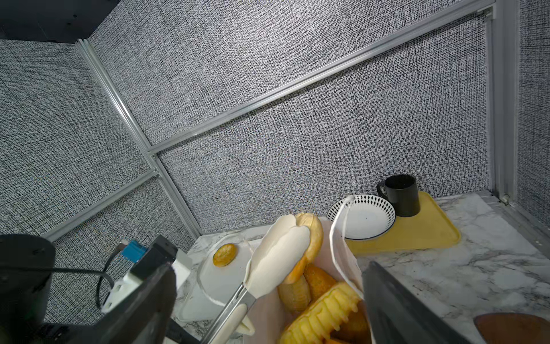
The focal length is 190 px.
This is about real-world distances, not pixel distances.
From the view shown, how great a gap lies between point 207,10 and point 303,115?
1.441 ft

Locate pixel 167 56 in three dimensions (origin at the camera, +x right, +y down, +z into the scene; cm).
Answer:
(-37.8, -38.7, 72.0)

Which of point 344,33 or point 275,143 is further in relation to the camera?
point 275,143

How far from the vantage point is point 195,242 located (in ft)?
3.33

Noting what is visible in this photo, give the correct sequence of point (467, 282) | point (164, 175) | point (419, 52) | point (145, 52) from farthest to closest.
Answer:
1. point (164, 175)
2. point (145, 52)
3. point (419, 52)
4. point (467, 282)

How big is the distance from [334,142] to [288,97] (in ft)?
0.72

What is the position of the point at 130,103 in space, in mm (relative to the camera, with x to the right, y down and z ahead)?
(-614, -265, 860)

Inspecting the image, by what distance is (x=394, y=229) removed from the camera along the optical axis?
1.916 ft

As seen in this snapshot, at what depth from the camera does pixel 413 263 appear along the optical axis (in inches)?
18.84

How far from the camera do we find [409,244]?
52.2 cm

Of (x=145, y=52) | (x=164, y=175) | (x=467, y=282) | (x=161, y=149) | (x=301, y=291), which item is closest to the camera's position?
(x=301, y=291)

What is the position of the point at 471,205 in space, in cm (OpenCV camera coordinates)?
(58.6, 10.4, 55.1)

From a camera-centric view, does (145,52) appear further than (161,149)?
No

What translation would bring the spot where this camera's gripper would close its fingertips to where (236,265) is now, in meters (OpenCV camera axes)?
(-0.121, 0.302, 0.646)

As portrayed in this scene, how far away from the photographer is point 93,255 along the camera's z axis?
684 millimetres

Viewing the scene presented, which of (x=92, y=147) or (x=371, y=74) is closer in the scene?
(x=371, y=74)

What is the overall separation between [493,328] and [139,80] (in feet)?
3.91

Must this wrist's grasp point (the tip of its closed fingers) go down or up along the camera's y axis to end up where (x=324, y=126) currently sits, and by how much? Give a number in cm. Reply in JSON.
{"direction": "up", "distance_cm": 18.4}

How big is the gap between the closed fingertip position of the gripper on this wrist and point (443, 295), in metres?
0.52

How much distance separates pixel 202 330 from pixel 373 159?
73.8 centimetres

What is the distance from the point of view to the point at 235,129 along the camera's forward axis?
0.77m

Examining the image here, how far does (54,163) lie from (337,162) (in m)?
0.98

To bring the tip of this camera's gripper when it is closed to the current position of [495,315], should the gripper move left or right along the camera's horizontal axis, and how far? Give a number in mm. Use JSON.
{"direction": "right", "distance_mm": 406}

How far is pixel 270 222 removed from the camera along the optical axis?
0.92 m

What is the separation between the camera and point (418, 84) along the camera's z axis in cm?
54.5

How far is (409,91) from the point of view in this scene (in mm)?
557

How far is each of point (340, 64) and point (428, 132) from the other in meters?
0.34
